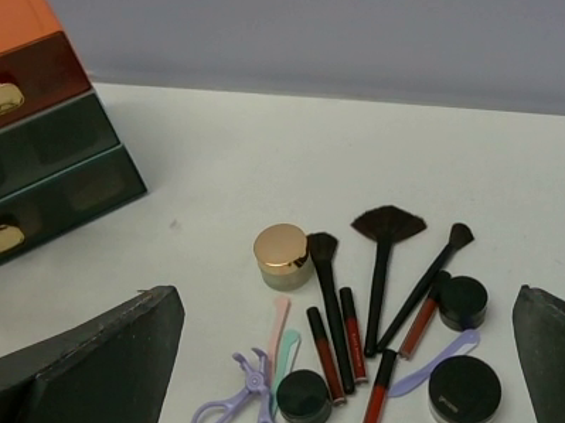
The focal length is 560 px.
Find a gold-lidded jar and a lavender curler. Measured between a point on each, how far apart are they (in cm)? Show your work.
Gold-lidded jar: at (282, 253), depth: about 56.5 cm
Lavender curler: at (240, 398), depth: about 50.3 cm
Gap across the image: about 13.1 cm
Depth gap = 56.5 - 50.3 = 6.2 cm
Straight-line distance = sqrt(gap across the image^2 + depth gap^2) = sqrt(13.1^2 + 6.2^2) = 14.5 cm
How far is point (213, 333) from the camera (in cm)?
56.5
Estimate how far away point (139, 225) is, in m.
0.670
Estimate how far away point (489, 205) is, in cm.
63.9
